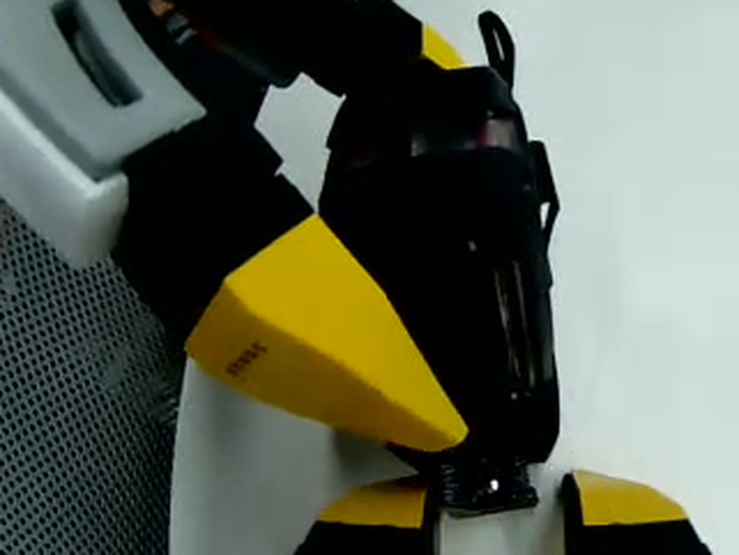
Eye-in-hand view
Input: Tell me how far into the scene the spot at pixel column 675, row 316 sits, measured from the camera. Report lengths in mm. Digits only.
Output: 132
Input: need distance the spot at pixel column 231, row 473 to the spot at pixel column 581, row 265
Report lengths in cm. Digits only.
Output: 14.1
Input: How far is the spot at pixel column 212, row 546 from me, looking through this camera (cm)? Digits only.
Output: 14.0
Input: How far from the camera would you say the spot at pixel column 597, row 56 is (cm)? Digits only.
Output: 22.4
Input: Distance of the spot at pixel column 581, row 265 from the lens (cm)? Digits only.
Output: 15.5
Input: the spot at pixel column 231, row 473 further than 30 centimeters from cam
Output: Nope
